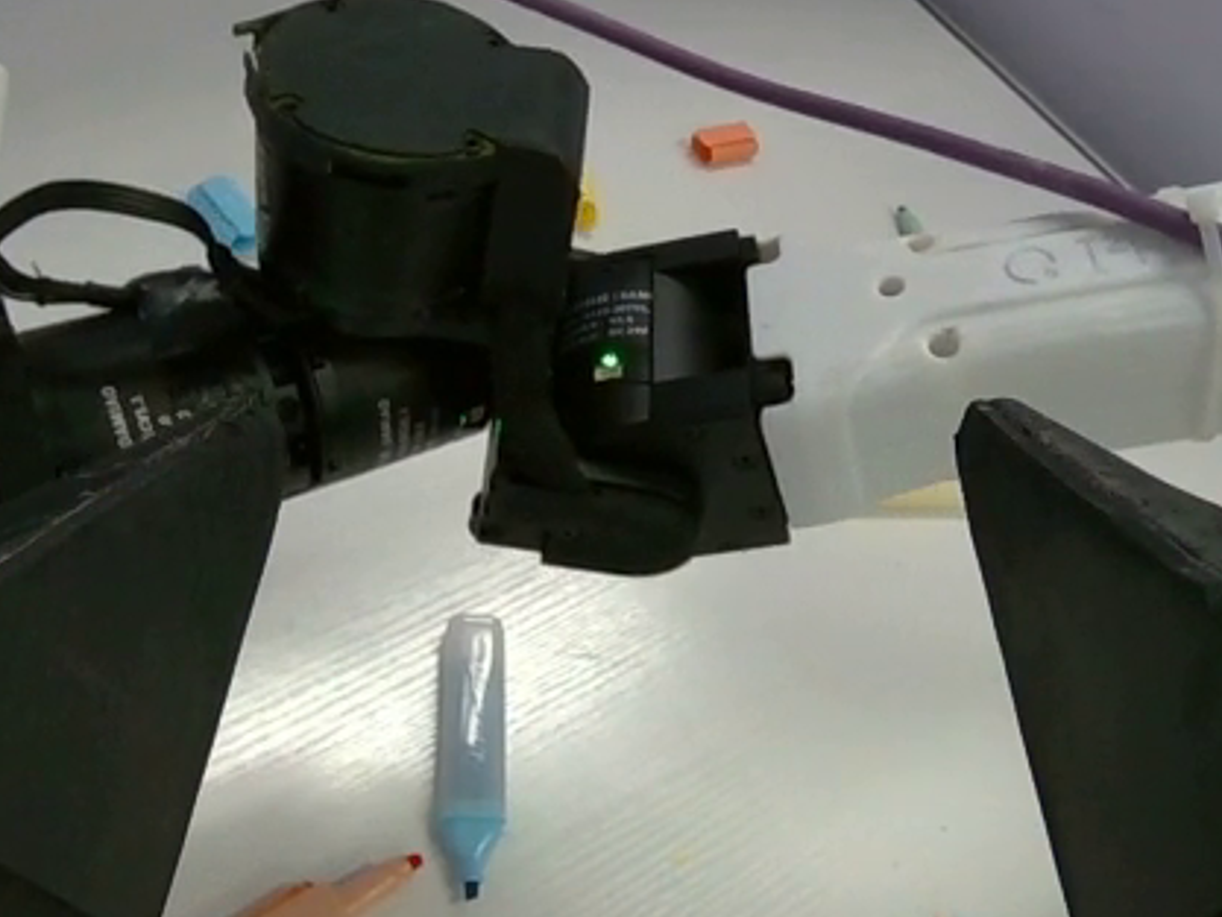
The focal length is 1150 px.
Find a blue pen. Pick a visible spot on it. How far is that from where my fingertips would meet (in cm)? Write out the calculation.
Where the fingertips would meet: at (616, 420), depth ≈ 14.9 cm
Blue pen: at (467, 789), depth ≈ 40.7 cm
Ahead = object depth - fingertip depth = 40.7 - 14.9 = 25.8 cm
Right of the fingertips ≈ -6.3 cm
Down from the fingertips ≈ 16.0 cm
Total distance = √(ahead² + right² + down²) = √(25.8² + (-6.3)² + 16.0²) = 31.0 cm
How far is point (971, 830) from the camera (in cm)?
46.9
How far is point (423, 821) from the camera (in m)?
0.403
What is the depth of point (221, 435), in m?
0.132
